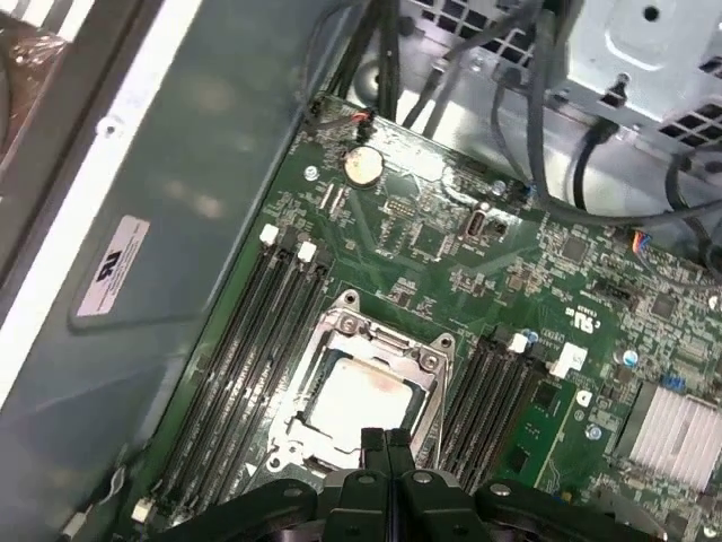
What's the depth of the cpu cover at (420,359) in this frame? -> 23.1 centimeters
What depth would a depth sensor at the camera report for point (332,271)? -> 23.7 centimeters
Quick one: depth of point (398,189)? -> 24.0 centimeters
From where this photo was taken, how far away is point (144,213)? -> 12.9 centimeters
Let me know the depth of point (161,264). -> 15.5 centimeters
Estimate the distance between the camera and point (609,477). -> 23.8 centimeters
Looking at this photo, what's the depth of point (404,422)? -> 22.9 centimeters
Where along the depth axis is point (580,185), counting from the camera? -> 24.6 centimeters
